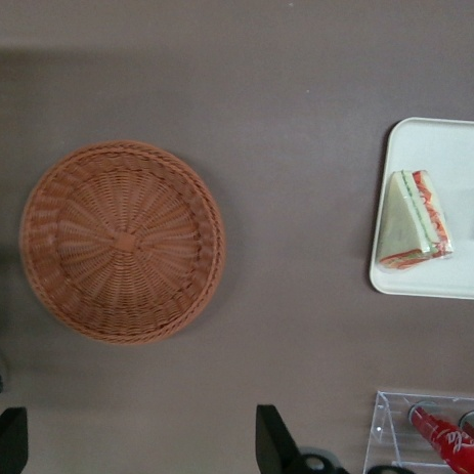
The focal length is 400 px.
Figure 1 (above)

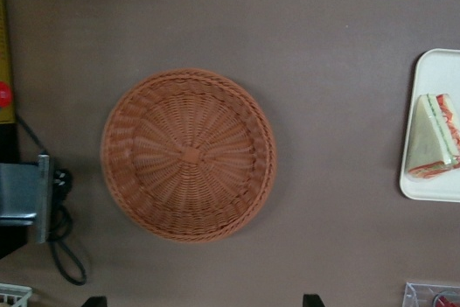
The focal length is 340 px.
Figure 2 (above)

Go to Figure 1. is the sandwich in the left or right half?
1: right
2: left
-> 1
